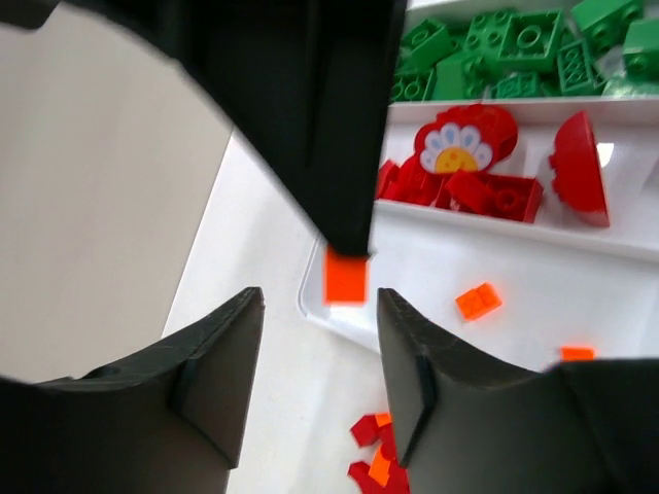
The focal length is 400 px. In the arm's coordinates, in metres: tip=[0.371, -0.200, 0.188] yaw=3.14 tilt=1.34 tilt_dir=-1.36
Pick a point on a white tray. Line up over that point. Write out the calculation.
White tray: pixel (575, 283)
Spot straight below the gripper: (317, 296)
Offset right in the image ≈ 0.058 m
Offset up in the image ≈ 0.031 m
Image right, in the arm's axes = (cos(yaw), sin(yaw)) = (cos(3.14), sin(3.14)) = (-1.000, 0.002)
Image up, in the arm's axes = (-sin(yaw), cos(yaw)) = (-0.002, -1.000)
Move = offset right × image right + offset up × image up = 0.058 × (-1.000, 0.002) + 0.031 × (-0.002, -1.000) = (-0.058, -0.031) m
New position = tip + move = (0.371, -0.200) + (-0.058, -0.031) = (0.313, -0.231) m
Length of the move = √((-0.058)² + (-0.031)²) = 0.066 m
Lined up already (within 0.02 m)? 0.066 ≥ 0.02, so no
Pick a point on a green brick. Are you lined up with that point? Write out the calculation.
Green brick: pixel (531, 41)
Spot straight below the gripper: (317, 296)
Offset right in the image ≈ 0.071 m
Offset up in the image ≈ 0.189 m
Image right, in the arm's axes = (cos(yaw), sin(yaw)) = (cos(3.14), sin(3.14)) = (-1.000, 0.002)
Image up, in the arm's axes = (-sin(yaw), cos(yaw)) = (-0.002, -1.000)
Move = offset right × image right + offset up × image up = 0.071 × (-1.000, 0.002) + 0.189 × (-0.002, -1.000) = (-0.071, -0.189) m
New position = tip + move = (0.371, -0.200) + (-0.071, -0.189) = (0.300, -0.389) m
Length of the move = √((-0.071)² + (-0.189)²) = 0.202 m
Lined up (within 0.02 m)? 0.202 ≥ 0.02, so no
